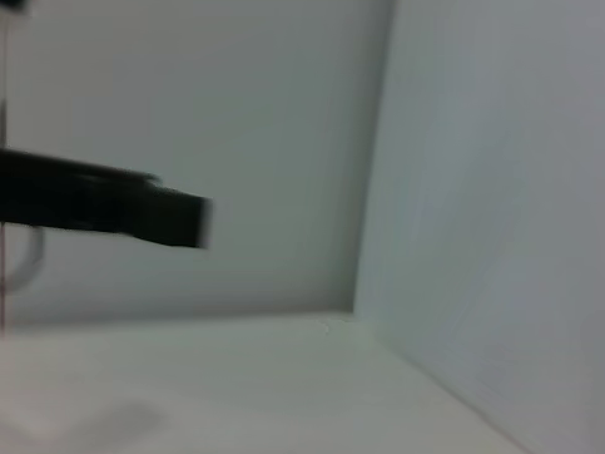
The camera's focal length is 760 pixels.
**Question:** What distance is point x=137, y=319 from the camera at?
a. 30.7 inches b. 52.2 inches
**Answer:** a.

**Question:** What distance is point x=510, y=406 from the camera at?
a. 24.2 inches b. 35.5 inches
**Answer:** a.

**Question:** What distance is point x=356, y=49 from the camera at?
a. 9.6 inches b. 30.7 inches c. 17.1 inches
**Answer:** b.

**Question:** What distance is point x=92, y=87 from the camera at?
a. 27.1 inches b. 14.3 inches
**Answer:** a.

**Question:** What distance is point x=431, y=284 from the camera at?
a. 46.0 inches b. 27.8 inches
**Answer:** b.

